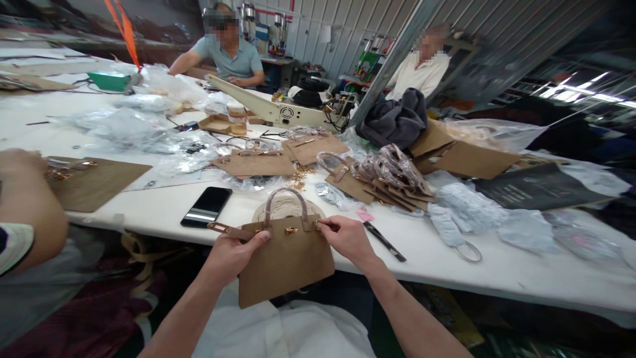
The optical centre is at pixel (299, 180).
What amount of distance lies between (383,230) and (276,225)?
36.8cm

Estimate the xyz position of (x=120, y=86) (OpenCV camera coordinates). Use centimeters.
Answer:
(-105.7, -73.3, 92.1)

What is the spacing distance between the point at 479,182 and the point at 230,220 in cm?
119.6

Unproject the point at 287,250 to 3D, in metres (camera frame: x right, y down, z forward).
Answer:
(-0.029, 0.207, 0.345)

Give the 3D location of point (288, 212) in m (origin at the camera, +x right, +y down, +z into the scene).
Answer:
(-0.035, 0.126, 0.460)

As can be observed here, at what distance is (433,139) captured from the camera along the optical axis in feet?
2.368

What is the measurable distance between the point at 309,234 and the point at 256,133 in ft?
2.387

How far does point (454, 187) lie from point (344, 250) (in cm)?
66.3

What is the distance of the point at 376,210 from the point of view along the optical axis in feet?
1.868

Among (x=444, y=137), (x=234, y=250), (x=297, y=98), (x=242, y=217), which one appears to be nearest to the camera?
(x=234, y=250)

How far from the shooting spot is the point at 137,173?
518mm

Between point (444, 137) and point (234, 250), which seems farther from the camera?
point (444, 137)

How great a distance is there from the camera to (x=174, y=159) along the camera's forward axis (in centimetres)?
56.9

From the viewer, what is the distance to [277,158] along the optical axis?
0.617 m

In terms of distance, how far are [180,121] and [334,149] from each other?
0.836m

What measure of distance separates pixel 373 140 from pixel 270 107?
0.585 meters

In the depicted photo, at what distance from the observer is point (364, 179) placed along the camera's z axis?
60.5 cm

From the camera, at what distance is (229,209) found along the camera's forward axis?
18.09 inches

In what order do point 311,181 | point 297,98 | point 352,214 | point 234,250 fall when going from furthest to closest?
1. point 297,98
2. point 311,181
3. point 352,214
4. point 234,250

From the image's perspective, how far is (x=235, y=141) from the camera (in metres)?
0.761

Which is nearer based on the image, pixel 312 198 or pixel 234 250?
pixel 234 250

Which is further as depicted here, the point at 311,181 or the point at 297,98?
the point at 297,98

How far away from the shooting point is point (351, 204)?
0.537m
